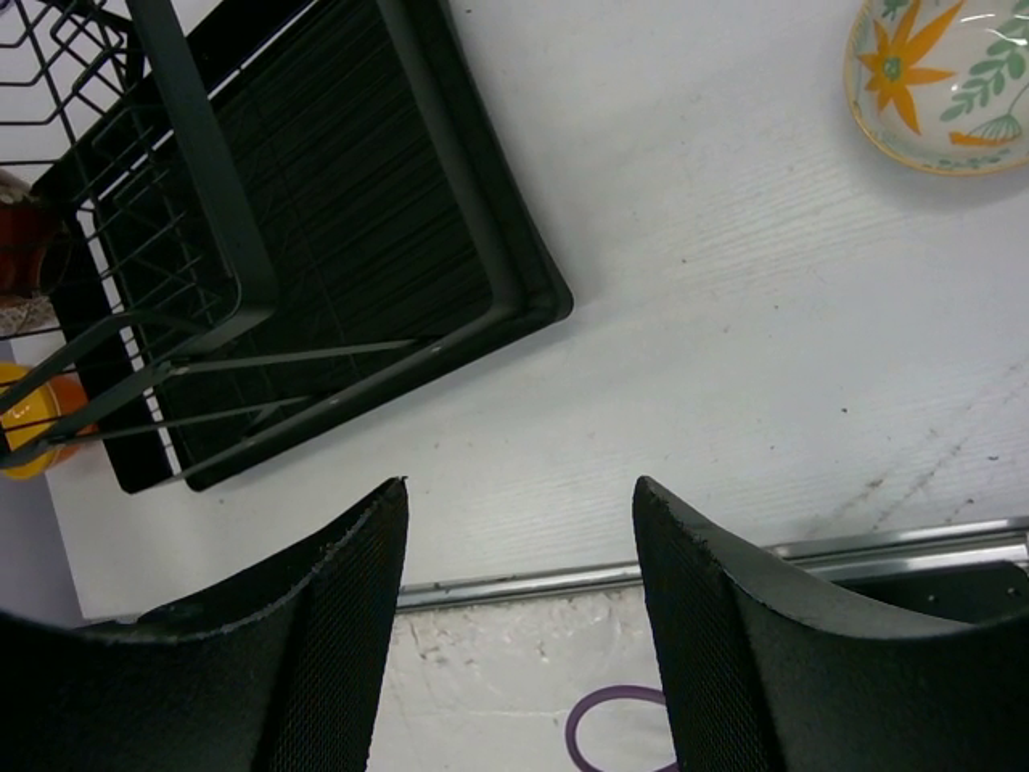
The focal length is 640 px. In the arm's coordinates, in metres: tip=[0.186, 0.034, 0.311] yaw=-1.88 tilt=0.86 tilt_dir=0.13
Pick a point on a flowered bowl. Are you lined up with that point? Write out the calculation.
Flowered bowl: at (938, 68)
Where the gripper would land if it went straight down: (729, 372)
Gap right in the image ≈ 0.107 m
Gap up in the image ≈ 0.173 m
Image right, in the arm's axes = (cos(yaw), sin(yaw)) = (cos(-1.88), sin(-1.88)) = (-0.304, -0.953)
Image up, in the arm's axes = (-sin(yaw), cos(yaw)) = (0.953, -0.304)
Move = gap right · image right + gap up · image up = 0.107 · (-0.304, -0.953) + 0.173 · (0.953, -0.304) = (0.132, -0.155) m
New position = tip + move = (0.186, 0.034) + (0.132, -0.155) = (0.318, -0.121) m
Distance to move = √(0.132² + (-0.155)²) = 0.204 m
Lined up (within 0.02 m)? 0.204 ≥ 0.02, so no
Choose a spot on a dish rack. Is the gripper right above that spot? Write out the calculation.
Dish rack: at (301, 237)
Where the gripper would land if it went straight down: (729, 372)
Gap right in the image ≈ -0.344 m
Gap up in the image ≈ 0.103 m
Image right, in the arm's axes = (cos(yaw), sin(yaw)) = (cos(-1.88), sin(-1.88)) = (-0.304, -0.953)
Image up, in the arm's axes = (-sin(yaw), cos(yaw)) = (0.953, -0.304)
Move = gap right · image right + gap up · image up = -0.344 · (-0.304, -0.953) + 0.103 · (0.953, -0.304) = (0.203, 0.297) m
New position = tip + move = (0.186, 0.034) + (0.203, 0.297) = (0.389, 0.331) m
Distance to move = √(0.203² + 0.297²) = 0.360 m
Lined up (within 0.02 m)? 0.360 ≥ 0.02, so no
